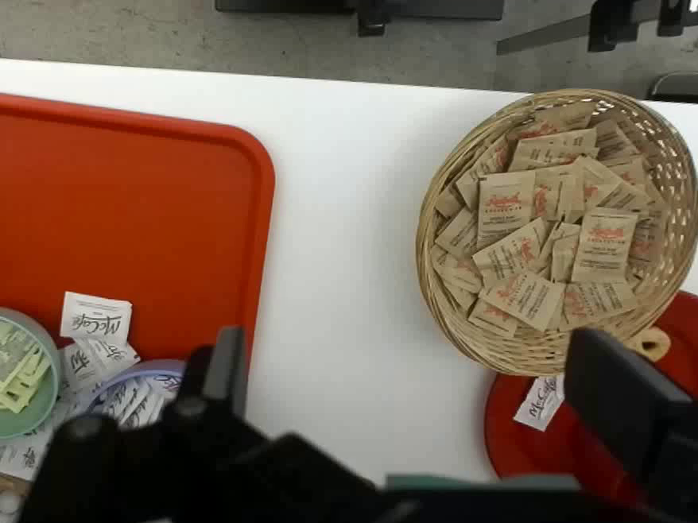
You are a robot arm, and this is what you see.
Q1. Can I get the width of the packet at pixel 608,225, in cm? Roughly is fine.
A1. about 4 centimeters

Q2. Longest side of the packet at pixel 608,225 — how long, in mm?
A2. about 62 millimeters

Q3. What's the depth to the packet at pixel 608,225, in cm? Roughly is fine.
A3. about 48 centimeters

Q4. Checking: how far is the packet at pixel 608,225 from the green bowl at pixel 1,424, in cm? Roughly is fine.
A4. about 55 centimeters

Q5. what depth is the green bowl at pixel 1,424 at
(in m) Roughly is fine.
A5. about 0.52 meters

